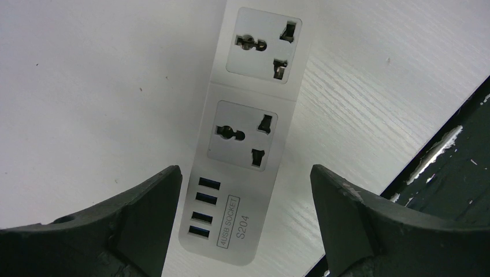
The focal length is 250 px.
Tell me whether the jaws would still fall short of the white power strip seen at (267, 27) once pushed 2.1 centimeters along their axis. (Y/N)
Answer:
Y.
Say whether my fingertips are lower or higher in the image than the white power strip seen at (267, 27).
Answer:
In the image, the fingertips appear lower than the white power strip seen at (267, 27).
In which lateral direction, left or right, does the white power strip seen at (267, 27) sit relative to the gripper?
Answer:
Right for the white power strip seen at (267, 27).
